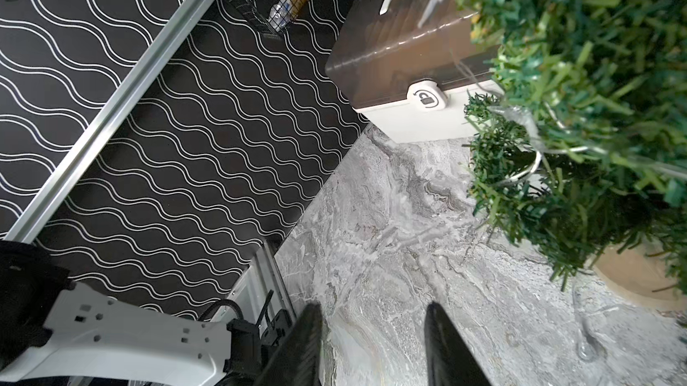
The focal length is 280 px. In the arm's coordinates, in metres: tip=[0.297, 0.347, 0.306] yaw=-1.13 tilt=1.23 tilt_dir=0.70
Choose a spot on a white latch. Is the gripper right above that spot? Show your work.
White latch: at (424, 93)
Spot straight below the gripper: (548, 380)
Error right in the picture ≈ -0.028 m
Error up in the picture ≈ 0.288 m
Picture right, in the arm's axes = (cos(yaw), sin(yaw)) = (cos(-1.13), sin(-1.13)) = (0.427, -0.904)
Picture up, in the arm's axes = (-sin(yaw), cos(yaw)) = (0.904, 0.427)
Move = error right × picture right + error up × picture up = -0.028 × (0.427, -0.904) + 0.288 × (0.904, 0.427) = (0.248, 0.148) m
Target = tip + move = (0.297, 0.347) + (0.248, 0.148) = (0.545, 0.495) m
Distance to move = √(0.248² + 0.148²) = 0.289 m
Lined up (within 0.02 m)? 0.289 ≥ 0.02, so no
